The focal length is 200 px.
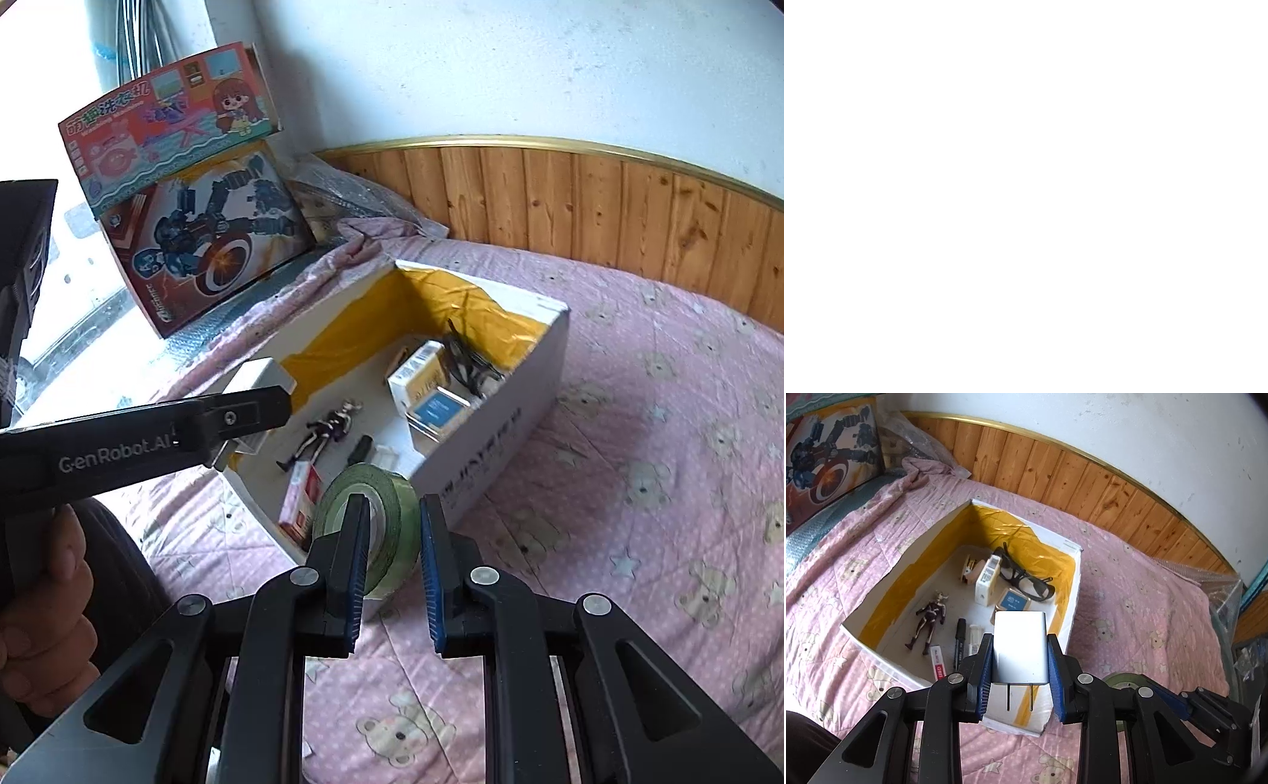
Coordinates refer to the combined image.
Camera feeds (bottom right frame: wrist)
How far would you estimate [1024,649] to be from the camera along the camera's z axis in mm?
106

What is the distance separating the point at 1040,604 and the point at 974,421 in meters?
0.616

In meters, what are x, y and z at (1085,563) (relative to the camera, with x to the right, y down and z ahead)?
(0.161, -0.070, 0.537)

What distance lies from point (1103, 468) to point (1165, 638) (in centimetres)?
54.1

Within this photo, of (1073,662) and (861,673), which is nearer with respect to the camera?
(1073,662)

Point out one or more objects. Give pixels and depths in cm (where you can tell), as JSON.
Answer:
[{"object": "tape roll", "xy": [1120, 681]}, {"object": "pink bear-print quilt", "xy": [1136, 606], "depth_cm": 49.9}, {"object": "white charger plug", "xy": [1021, 646], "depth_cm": 10.7}, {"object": "black pen", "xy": [960, 642], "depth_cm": 28.6}, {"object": "white cardboard box", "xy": [1072, 600], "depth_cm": 27.3}]

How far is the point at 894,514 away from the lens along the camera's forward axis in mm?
419

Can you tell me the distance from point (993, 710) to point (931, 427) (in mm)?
852

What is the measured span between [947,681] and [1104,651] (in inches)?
14.33

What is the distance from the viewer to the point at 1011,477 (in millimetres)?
634

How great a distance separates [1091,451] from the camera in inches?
20.42

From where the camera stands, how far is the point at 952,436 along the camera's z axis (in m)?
0.535

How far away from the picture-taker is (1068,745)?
24.1 centimetres

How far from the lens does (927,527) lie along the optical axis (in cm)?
43.1

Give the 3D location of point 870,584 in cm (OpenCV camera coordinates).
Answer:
(-28.7, -0.7, 29.5)

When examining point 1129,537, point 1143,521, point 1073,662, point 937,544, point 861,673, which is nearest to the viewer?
point 1073,662

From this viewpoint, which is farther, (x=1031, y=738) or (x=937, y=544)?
(x=937, y=544)

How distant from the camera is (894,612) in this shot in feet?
0.824
